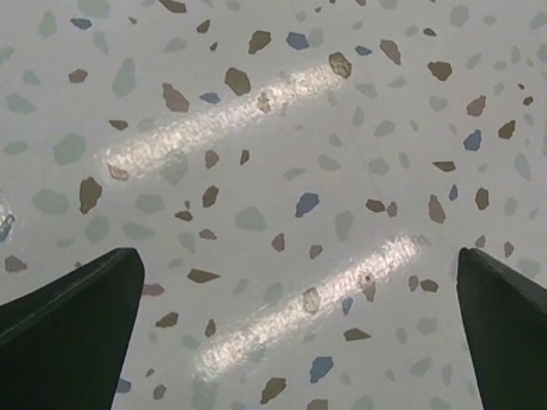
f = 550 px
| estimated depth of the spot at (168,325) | 324 millimetres |
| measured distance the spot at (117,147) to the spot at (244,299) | 117 millimetres |
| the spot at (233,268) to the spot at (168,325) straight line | 49 millimetres |
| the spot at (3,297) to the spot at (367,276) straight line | 210 millimetres |
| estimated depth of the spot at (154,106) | 328 millimetres |
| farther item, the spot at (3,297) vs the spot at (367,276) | the spot at (367,276) |
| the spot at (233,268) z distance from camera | 335 millimetres |
